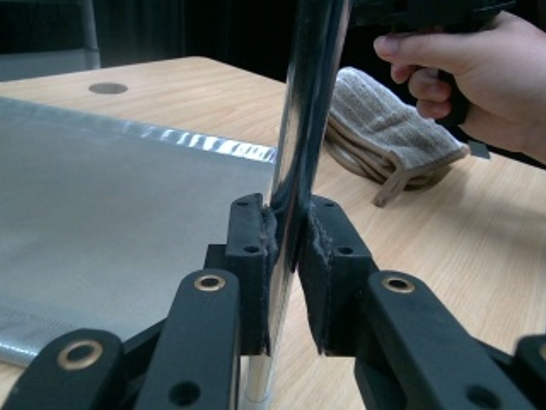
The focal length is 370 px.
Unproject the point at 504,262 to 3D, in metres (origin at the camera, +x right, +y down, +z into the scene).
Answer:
(0.171, 0.043, 0.287)

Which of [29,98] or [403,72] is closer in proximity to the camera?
[403,72]

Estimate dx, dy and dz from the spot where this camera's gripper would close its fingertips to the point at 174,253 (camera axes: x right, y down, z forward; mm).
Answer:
(-66, 25, 123)

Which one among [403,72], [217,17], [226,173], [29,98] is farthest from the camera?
[217,17]

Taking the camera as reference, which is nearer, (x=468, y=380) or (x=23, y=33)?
(x=468, y=380)

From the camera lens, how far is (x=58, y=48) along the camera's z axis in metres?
1.59

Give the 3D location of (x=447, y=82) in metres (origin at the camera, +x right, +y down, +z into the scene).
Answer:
(0.129, -0.091, 0.283)

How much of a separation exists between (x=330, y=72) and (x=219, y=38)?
149.8 cm

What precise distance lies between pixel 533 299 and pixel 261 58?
53.92 inches

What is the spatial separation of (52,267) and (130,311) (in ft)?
0.20

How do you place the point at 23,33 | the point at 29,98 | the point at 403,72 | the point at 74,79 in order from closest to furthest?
the point at 403,72
the point at 29,98
the point at 74,79
the point at 23,33

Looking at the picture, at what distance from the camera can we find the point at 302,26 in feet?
0.24

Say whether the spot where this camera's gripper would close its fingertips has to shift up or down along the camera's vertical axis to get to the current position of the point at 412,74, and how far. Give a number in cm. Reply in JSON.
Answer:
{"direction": "up", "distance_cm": 10.9}

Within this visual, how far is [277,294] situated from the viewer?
10.2 cm

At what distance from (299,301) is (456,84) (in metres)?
0.20

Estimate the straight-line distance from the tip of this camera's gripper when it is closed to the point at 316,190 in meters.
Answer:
0.22

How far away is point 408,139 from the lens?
359 mm

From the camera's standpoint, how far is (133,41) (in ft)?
6.68

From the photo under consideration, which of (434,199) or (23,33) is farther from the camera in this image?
(23,33)

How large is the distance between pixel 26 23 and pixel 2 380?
1.87 m

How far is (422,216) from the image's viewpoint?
12.81 inches

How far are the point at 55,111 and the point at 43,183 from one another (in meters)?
0.15

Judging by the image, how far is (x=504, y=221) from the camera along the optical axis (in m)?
0.34

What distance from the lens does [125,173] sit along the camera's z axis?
0.31m

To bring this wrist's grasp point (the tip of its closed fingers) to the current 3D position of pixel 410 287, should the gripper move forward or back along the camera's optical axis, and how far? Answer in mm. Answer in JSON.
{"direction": "back", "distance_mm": 41}

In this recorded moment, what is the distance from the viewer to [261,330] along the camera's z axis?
0.08 meters

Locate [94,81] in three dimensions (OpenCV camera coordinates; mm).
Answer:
(-249, -173, 496)
